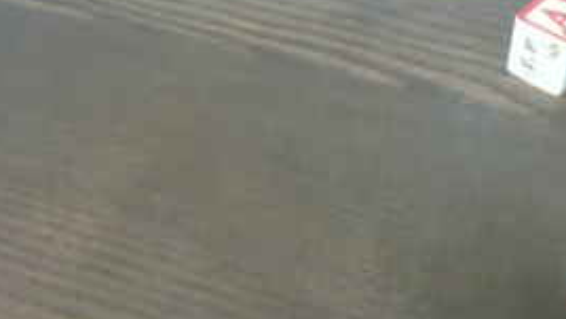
**If I'm looking through this camera, how far away is pixel [524, 248]? Reply in plain English.**
9.7 inches from the camera.

**If I'm looking through this camera, how far away is pixel [51, 279]? Reply in plain English.**
10.3 inches from the camera.

**If I'm looking through this camera, how far away is pixel [203, 231]? Reply in plain English.**
10.6 inches from the camera.

